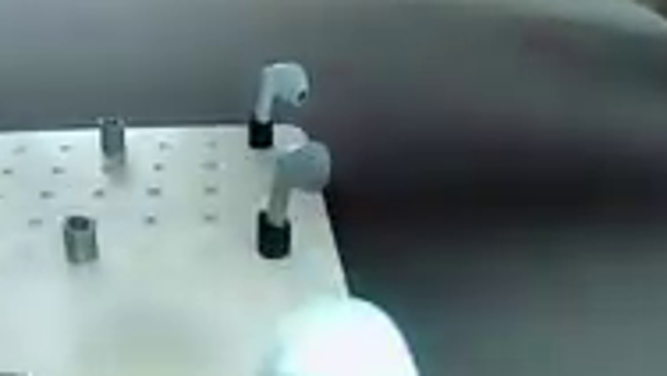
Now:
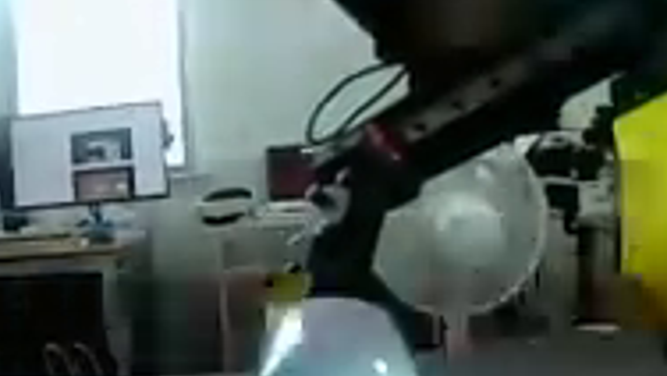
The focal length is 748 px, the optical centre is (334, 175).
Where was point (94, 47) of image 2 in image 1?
out of view
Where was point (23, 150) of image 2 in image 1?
out of view
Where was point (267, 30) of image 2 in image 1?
out of view
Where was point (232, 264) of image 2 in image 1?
out of view
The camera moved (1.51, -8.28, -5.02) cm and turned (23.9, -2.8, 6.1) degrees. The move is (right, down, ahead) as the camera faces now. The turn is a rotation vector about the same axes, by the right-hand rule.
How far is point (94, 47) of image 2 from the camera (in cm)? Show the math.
Match in image 1: out of view, so can't triangulate
Depth by eye: about 283.1 cm
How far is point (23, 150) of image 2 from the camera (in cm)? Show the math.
Match in image 1: out of view, so can't triangulate
Depth by eye: about 242.3 cm
